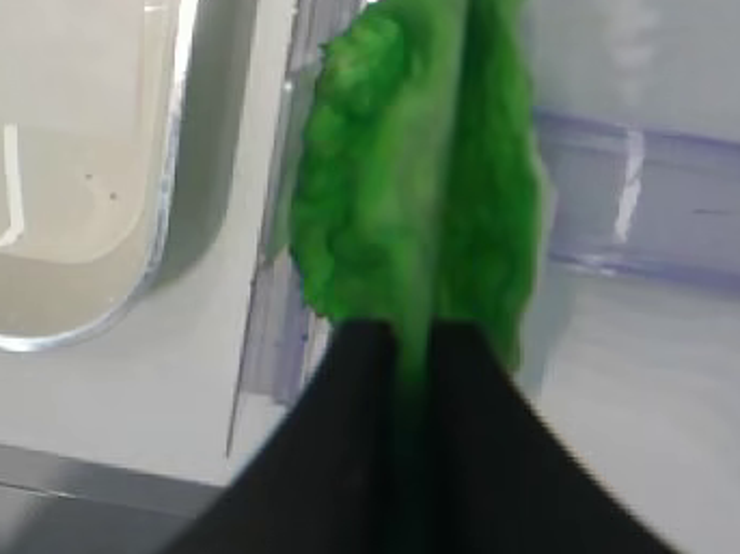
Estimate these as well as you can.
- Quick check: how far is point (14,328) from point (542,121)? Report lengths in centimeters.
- The distance is about 12 cm.
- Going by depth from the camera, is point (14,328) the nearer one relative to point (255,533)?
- No
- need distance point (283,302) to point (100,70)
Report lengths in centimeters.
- roughly 7 cm
